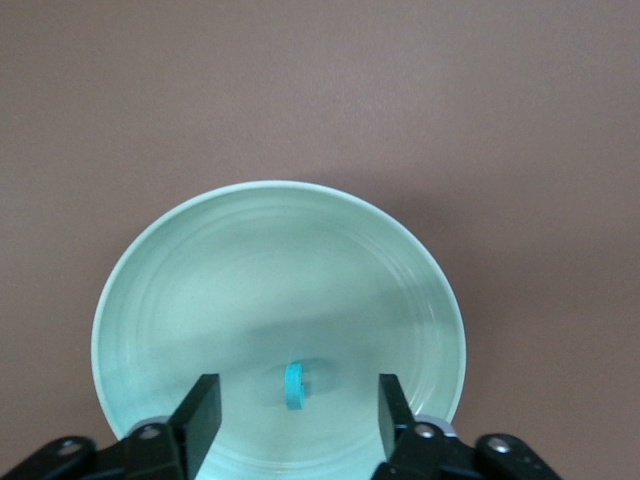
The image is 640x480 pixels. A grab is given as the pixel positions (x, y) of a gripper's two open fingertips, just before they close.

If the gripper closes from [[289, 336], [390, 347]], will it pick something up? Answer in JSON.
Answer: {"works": false, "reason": "misses"}

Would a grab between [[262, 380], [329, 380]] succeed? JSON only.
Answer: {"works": true}

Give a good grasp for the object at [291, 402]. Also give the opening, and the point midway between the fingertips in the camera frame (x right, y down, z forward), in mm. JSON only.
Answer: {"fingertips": [[268, 383], [322, 381]], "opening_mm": 31, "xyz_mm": [-16, 79, 223]}

